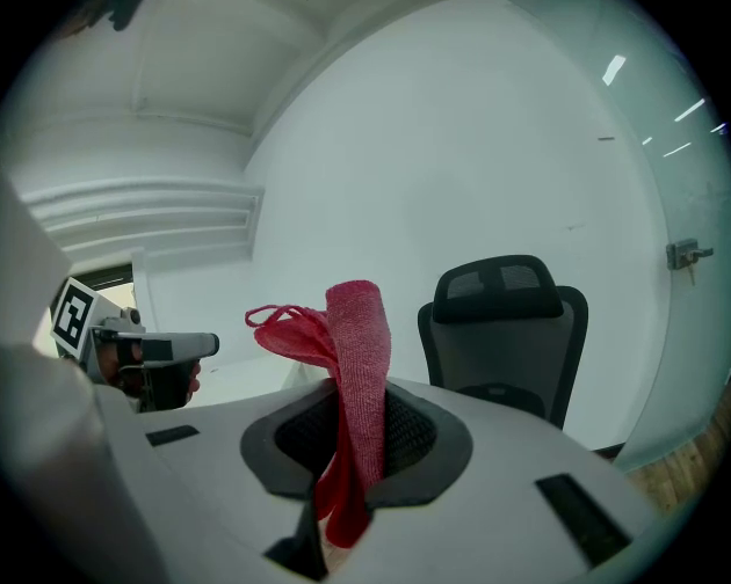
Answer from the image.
- At which pixel can you see a chair, and how far away, in mm?
- x=509, y=334, 415 millimeters
- Point to the red cloth.
- x=347, y=380
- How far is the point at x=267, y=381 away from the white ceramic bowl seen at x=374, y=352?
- no white ceramic bowl in view
- What depth does the camera see the point at x=310, y=264 at?
- ~1000 millimeters
